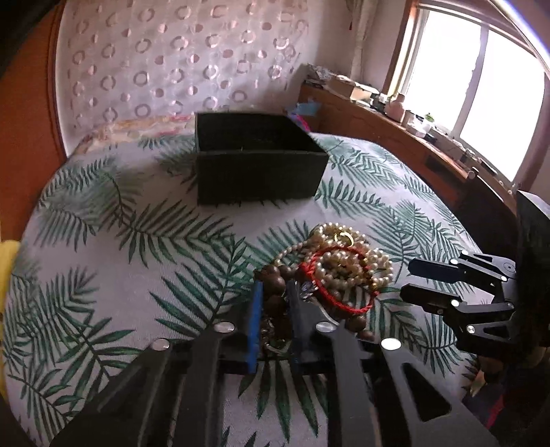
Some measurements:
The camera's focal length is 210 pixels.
### Straight-line distance, the spot at (x=218, y=252) to the black box seen at (x=256, y=162)? Measure in centimeters.
8.3 cm

### I want to know how far the spot at (x=381, y=242) is from the camera. Measure in centimeters.
20.9 cm

### Which has the larger depth value, the spot at (x=350, y=115) or the spot at (x=218, y=252)?
the spot at (x=350, y=115)

### camera to the black box seen at (x=256, y=162) distance pls
Measure in centimeters.
17.6 cm

